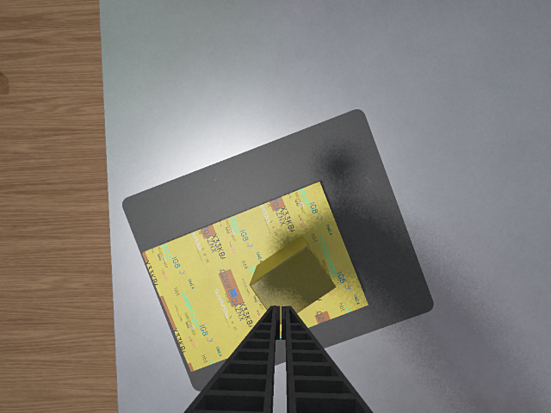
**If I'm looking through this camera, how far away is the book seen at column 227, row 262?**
The range from the camera to the book seen at column 227, row 262 is 26.3 cm.

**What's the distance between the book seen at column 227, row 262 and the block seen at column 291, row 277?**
A straight line from the book seen at column 227, row 262 to the block seen at column 291, row 277 would be 8.6 cm long.

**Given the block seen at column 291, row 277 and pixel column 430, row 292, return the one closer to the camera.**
Of the two, the block seen at column 291, row 277 and pixel column 430, row 292, the one nearest the camera is the block seen at column 291, row 277.

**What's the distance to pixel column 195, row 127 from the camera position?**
In this image, the depth of pixel column 195, row 127 is roughly 29.1 cm.

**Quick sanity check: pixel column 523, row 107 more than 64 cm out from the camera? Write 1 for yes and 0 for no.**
0

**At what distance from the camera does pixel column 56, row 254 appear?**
Pixel column 56, row 254 is at a depth of 120.6 cm.

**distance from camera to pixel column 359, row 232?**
The distance from the camera to pixel column 359, row 232 comes out to 29.0 cm.

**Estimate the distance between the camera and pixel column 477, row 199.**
The estimated depth of pixel column 477, row 199 from the camera is 28.6 cm.

